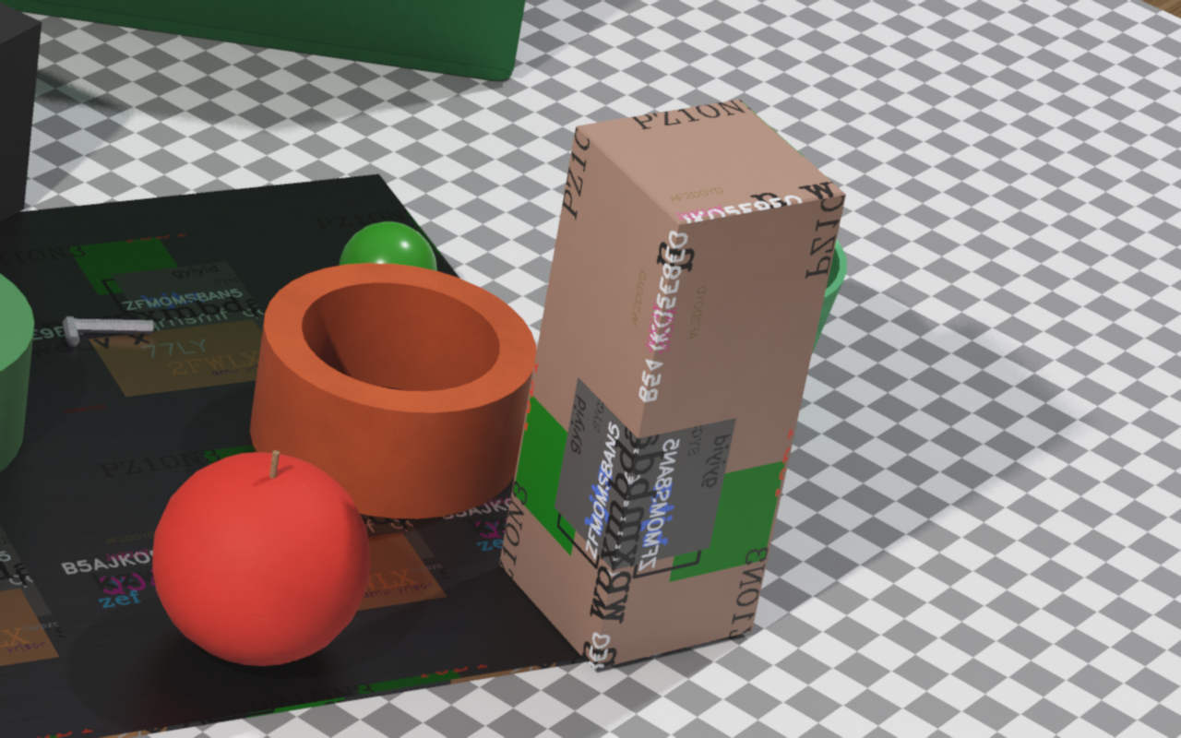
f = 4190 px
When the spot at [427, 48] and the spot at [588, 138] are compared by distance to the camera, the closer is the spot at [588, 138].
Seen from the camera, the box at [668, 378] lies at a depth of 1.4 metres.
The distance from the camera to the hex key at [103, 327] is 1.6 metres.
